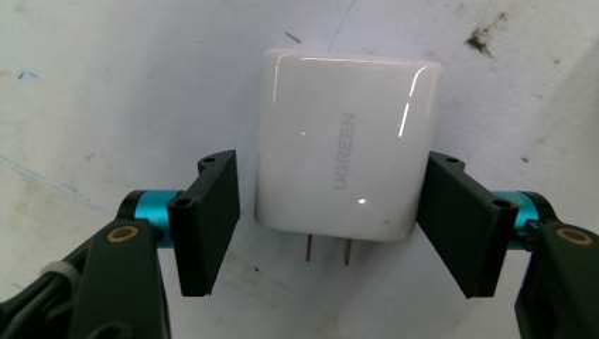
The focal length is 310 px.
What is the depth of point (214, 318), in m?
0.128
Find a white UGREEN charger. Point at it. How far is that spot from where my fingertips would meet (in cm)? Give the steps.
Where the fingertips would meet: pixel (327, 187), depth ≈ 11.2 cm
White UGREEN charger: pixel (348, 115), depth ≈ 8.0 cm
Forward = object depth - fingertip depth = 8.0 - 11.2 = -3.2 cm
Right of the fingertips ≈ 0.2 cm
Down from the fingertips ≈ -2.1 cm
Straight-line distance = sqrt(forward^2 + right^2 + down^2) = sqrt((-3.2)^2 + 0.2^2 + (-2.1)^2) = 3.8 cm
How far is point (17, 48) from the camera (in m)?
0.106
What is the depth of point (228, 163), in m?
0.086
